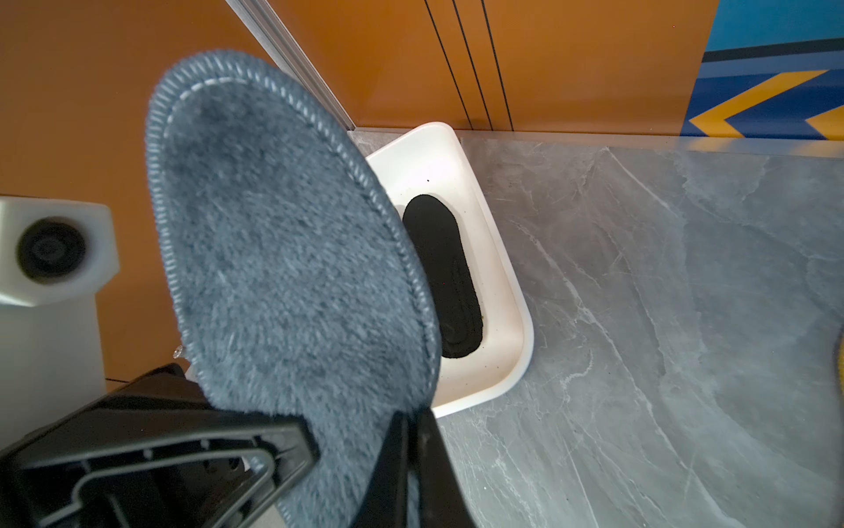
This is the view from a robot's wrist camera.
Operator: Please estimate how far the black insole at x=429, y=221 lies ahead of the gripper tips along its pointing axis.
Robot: Measured along the approach axis, the fingertips are short of the black insole at x=429, y=221 by 33.7 cm.
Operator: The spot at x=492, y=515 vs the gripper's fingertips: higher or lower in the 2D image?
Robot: In the 2D image, the spot at x=492, y=515 appears lower than the gripper's fingertips.
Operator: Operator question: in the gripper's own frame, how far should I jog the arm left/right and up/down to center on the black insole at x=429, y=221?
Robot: To center the black insole at x=429, y=221 on the tool axis, the gripper moves 2.0 cm to the right and 5.6 cm down.
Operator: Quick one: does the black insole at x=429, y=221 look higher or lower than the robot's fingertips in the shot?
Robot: The black insole at x=429, y=221 is higher in the shot.
